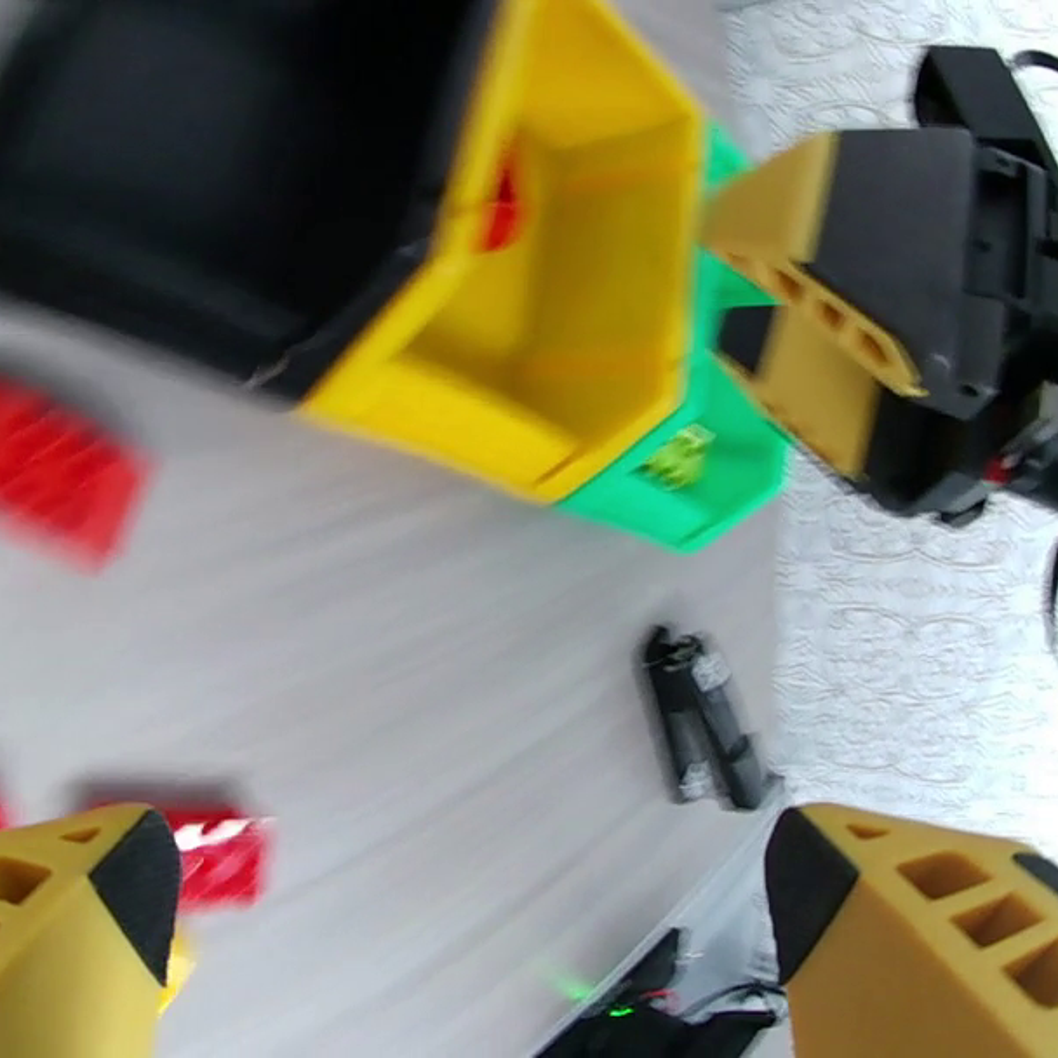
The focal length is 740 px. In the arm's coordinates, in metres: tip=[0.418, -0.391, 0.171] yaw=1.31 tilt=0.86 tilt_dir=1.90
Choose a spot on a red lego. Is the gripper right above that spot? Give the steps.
Red lego: pixel (40, 470)
Spot straight below the gripper: (98, 656)
Offset right in the picture: about -0.021 m
Offset up in the picture: about 0.054 m
Picture right, in the arm's axes = (cos(yaw), sin(yaw)) = (cos(1.31), sin(1.31)) = (0.258, 0.966)
Picture up, in the arm's axes = (-sin(yaw), cos(yaw)) = (-0.966, 0.258)
Move = offset right * picture right + offset up * picture up = -0.021 * (0.258, 0.966) + 0.054 * (-0.966, 0.258) = (-0.058, -0.006) m
New position = tip + move = (0.418, -0.391) + (-0.058, -0.006) = (0.360, -0.397) m
Distance to move = sqrt((-0.058)^2 + (-0.006)^2) = 0.058 m
Lined up (within 0.02 m)? 0.058 >= 0.02, so no
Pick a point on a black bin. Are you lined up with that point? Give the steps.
Black bin: pixel (200, 157)
Spot straight below the gripper: (98, 656)
Offset right in the picture: about 0.025 m
Offset up in the picture: about 0.155 m
Picture right, in the arm's axes = (cos(yaw), sin(yaw)) = (cos(1.31), sin(1.31)) = (0.258, 0.966)
Picture up, in the arm's axes = (-sin(yaw), cos(yaw)) = (-0.966, 0.258)
Move = offset right * picture right + offset up * picture up = 0.025 * (0.258, 0.966) + 0.155 * (-0.966, 0.258) = (-0.143, 0.064) m
New position = tip + move = (0.418, -0.391) + (-0.143, 0.064) = (0.275, -0.327) m
Distance to move = sqrt((-0.143)^2 + 0.064^2) = 0.157 m
Lined up (within 0.02 m)? 0.157 >= 0.02, so no
